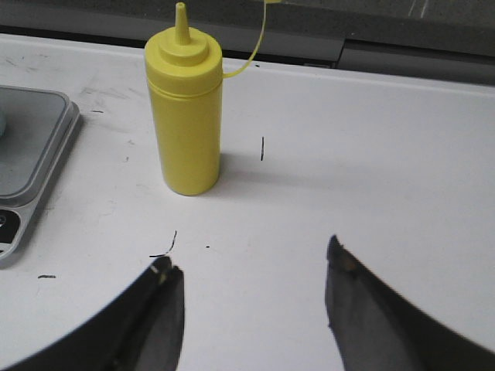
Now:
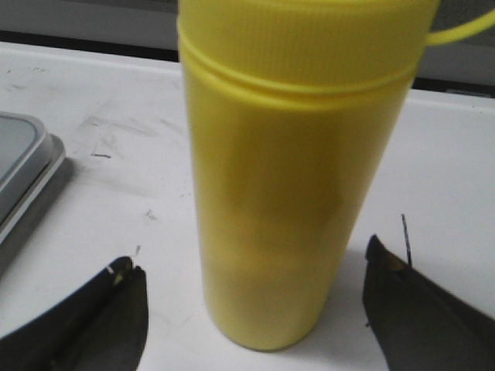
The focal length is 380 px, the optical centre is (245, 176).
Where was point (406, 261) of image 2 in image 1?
[260, 158]
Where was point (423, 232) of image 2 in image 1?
[271, 145]
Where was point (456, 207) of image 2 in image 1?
[291, 132]
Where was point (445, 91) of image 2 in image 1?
[303, 64]
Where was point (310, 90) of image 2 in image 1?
[186, 95]
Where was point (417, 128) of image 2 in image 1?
[280, 89]
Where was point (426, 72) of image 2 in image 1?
[290, 53]
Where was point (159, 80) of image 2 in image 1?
[124, 61]
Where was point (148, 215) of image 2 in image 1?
[129, 142]
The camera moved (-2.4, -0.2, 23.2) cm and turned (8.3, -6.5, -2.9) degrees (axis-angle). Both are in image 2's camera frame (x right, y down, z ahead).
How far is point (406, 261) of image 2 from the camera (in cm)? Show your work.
Same point in image 1: (260, 158)
Lens distortion: small
With the camera's turn undone = (260, 158) rotated by (-8.3, 6.5, 2.9) degrees = (303, 215)
Shift in x = 303 - 406 = -103 px
Pixels from centre = 303 - 245 = 58 px
Depth = (focal length · move right - pixels from centre · move ahead) / shift = (380 · (-2.4) - 58 · 23.2) / (-103) = (-912 - 1345.6) / (-103) = -2257.6 / (-103) = 21.9 cm
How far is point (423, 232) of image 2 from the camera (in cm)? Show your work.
Same point in image 1: (271, 145)
Lens distortion: small
With the camera's turn undone = (271, 145) rotated by (-8.3, 6.5, 2.9) degrees = (315, 203)
Shift in x = 315 - 423 = -108 px
Pixels from centre = 315 - 245 = 70 px
Depth = (focal length · move right - pixels from centre · move ahead) / shift = (380 · (-2.4) - 70 · 23.2) / (-108) = (-912 - 1624) / (-108) = -2536 / (-108) = 23.5 cm
